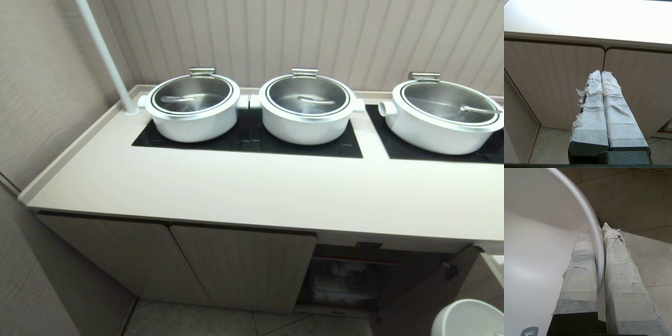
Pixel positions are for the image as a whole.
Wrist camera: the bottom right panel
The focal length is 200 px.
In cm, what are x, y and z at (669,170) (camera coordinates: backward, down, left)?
(-98.3, -40.5, -40.6)

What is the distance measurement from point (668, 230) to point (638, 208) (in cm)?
20.0

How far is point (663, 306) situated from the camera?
120.1 cm

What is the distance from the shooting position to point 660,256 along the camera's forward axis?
1152 millimetres

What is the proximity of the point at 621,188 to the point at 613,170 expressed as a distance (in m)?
0.108

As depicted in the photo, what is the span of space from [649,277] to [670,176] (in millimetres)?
571

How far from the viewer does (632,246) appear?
1.178 metres

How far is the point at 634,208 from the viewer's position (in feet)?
3.719

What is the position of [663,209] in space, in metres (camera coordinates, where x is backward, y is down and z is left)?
(-1.099, -0.234, -0.412)

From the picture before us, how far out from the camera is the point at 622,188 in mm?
1129

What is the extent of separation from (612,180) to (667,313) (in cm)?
84.1

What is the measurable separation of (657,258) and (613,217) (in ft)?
1.121

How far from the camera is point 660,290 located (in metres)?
1.187

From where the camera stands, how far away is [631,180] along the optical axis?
1.109m

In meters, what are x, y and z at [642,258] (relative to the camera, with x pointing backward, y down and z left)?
(-1.178, 0.035, -0.316)

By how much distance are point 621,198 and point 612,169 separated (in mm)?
169

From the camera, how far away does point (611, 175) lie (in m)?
1.127

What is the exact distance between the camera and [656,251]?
3.781ft
